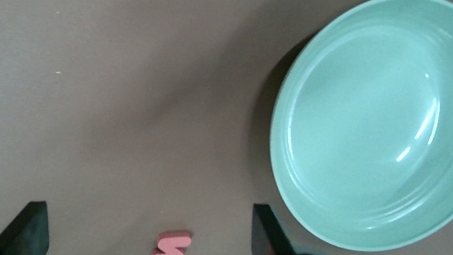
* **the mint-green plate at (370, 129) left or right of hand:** right
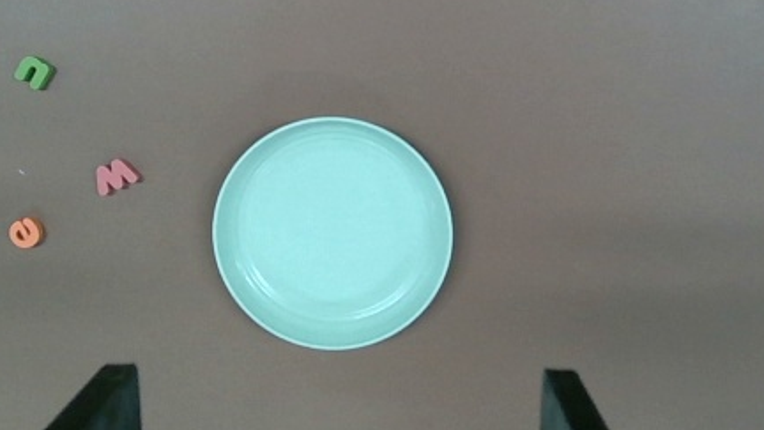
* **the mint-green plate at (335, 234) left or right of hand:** left
